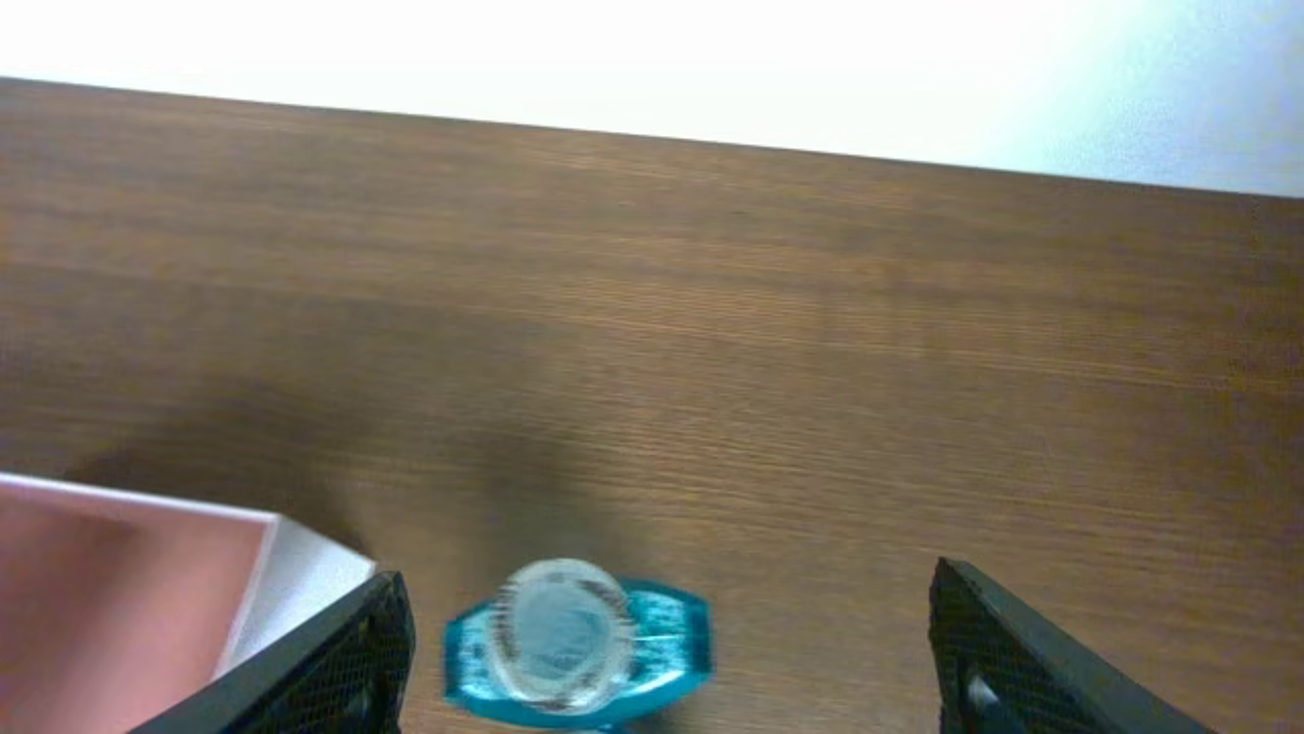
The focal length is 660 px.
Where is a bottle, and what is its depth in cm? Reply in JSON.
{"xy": [577, 653], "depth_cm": 14.0}
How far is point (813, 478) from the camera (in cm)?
33.6
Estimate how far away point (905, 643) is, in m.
0.302
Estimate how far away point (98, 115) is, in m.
0.454
